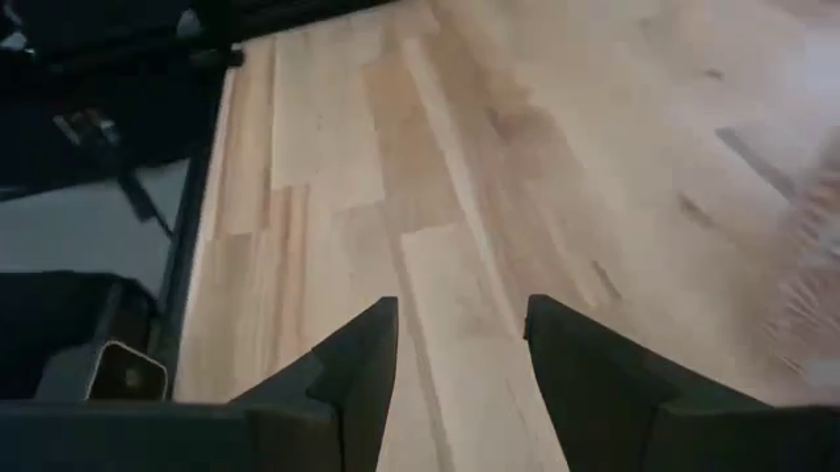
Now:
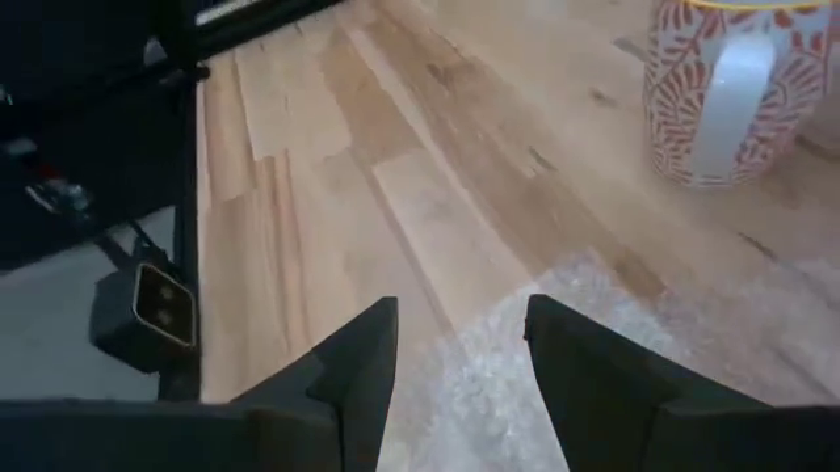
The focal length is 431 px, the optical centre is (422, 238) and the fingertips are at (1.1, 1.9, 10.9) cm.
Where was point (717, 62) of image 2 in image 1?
out of view
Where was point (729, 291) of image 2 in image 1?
out of view
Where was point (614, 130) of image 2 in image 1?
[705, 261]
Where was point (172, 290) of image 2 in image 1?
[141, 372]
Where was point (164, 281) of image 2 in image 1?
[133, 359]
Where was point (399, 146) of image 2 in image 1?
[437, 213]
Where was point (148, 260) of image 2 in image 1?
[117, 336]
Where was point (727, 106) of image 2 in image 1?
out of view
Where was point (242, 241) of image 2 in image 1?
[238, 295]
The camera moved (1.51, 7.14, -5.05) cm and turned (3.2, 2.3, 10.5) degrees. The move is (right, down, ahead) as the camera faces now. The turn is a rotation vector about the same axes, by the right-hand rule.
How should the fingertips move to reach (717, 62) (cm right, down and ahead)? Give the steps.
In image 1: out of view, so can't triangulate
Depth by eye ≈ 17.1 cm
Right of the camera ≈ 11.9 cm
Down from the camera ≈ -7.1 cm
Offset = (right, down, depth) - fingertips = (11.9, -7.1, 17.1) - (1.1, 1.9, 10.9) = (10.8, -9.0, 6.2) cm
If I closed now, would that point be between the fingertips? no
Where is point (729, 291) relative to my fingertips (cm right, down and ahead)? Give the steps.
In image 1: out of view, so can't triangulate
Depth by eye ≈ 20.4 cm
Right of the camera ≈ 14.7 cm
Down from the camera ≈ 2.5 cm
Offset = (right, down, depth) - fingertips = (14.7, 2.5, 20.4) - (1.1, 1.9, 10.9) = (13.6, 0.6, 9.5) cm
If I closed now, would that point be between the fingertips? no
